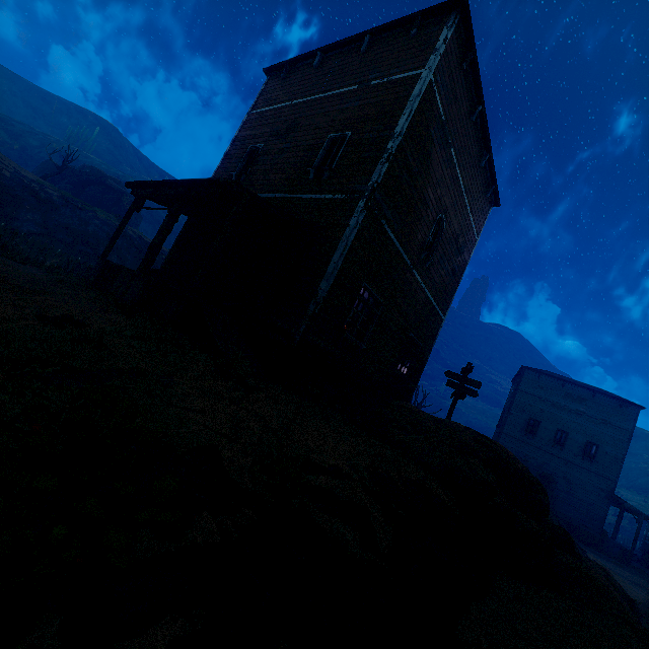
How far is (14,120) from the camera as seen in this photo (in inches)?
2124

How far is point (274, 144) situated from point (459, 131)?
628 centimetres

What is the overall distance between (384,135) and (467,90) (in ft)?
14.4

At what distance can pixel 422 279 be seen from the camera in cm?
1154

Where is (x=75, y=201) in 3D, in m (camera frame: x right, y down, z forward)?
(-20.27, -10.03, 26.42)

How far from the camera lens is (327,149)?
32.0 ft

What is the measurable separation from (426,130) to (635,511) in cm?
3054

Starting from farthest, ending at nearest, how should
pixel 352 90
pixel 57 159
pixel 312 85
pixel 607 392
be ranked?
pixel 57 159 > pixel 607 392 > pixel 312 85 > pixel 352 90

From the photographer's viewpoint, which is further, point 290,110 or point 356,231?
point 290,110

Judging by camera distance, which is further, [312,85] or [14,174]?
[14,174]

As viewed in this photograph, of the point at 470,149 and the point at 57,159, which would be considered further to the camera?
the point at 57,159

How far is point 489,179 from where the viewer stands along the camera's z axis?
13.8 m

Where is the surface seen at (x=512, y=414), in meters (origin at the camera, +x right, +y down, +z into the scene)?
(16.30, 7.78, 28.12)

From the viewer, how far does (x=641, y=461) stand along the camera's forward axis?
200 ft

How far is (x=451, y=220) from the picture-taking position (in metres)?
12.1

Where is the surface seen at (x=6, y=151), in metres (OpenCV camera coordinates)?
(-47.12, -25.62, 48.09)

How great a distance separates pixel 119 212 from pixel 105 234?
41.0 feet

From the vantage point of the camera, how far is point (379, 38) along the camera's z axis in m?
10.3

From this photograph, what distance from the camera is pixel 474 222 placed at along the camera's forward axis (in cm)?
1385

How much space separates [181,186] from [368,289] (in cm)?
569

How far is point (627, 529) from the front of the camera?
129ft

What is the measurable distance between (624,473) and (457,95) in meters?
76.0

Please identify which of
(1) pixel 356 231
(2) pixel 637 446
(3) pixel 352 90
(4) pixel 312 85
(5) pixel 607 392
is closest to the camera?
(1) pixel 356 231
